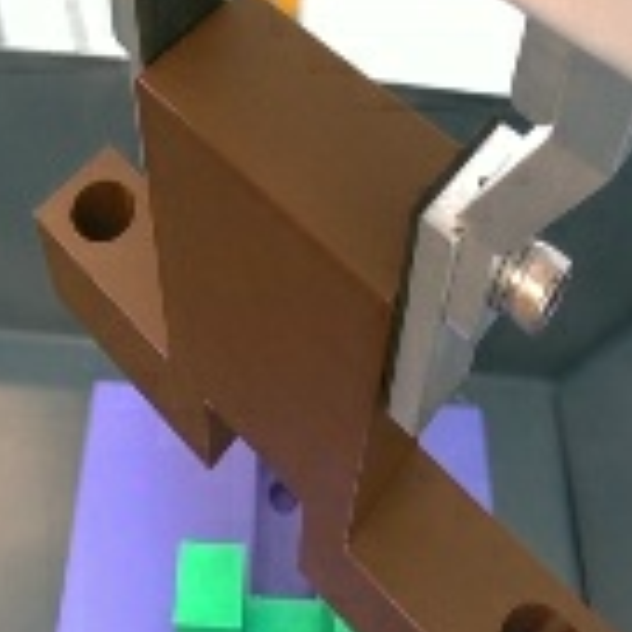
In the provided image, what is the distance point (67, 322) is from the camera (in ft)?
1.611

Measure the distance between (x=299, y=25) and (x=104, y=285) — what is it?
89 millimetres

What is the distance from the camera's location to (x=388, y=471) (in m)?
0.172

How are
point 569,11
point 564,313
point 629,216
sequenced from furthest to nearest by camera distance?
1. point 564,313
2. point 629,216
3. point 569,11

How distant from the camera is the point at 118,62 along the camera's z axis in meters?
0.407

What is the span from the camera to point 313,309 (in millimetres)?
131

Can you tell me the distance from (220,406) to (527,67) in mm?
103

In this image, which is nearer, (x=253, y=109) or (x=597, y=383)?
(x=253, y=109)

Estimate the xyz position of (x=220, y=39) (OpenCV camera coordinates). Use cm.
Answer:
(-1.9, -4.0, 14.3)

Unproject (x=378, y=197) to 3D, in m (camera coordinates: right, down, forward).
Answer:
(0.010, -0.015, 0.127)

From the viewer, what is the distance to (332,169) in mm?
129

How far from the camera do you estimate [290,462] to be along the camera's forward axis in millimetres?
168

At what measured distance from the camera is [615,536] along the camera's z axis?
0.440 m

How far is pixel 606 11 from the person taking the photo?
7.1cm

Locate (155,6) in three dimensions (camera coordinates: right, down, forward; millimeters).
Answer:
(-30, -43, 136)

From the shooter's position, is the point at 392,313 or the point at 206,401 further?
the point at 206,401

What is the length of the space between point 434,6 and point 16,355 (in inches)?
12.96

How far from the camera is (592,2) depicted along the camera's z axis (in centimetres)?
7.2

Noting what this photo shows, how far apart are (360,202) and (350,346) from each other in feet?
0.061

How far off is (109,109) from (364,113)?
315mm

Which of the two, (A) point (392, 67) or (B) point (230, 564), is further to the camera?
(A) point (392, 67)

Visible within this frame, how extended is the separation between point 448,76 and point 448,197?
397mm

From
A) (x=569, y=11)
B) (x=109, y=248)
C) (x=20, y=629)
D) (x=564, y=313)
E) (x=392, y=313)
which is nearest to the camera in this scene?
(x=569, y=11)
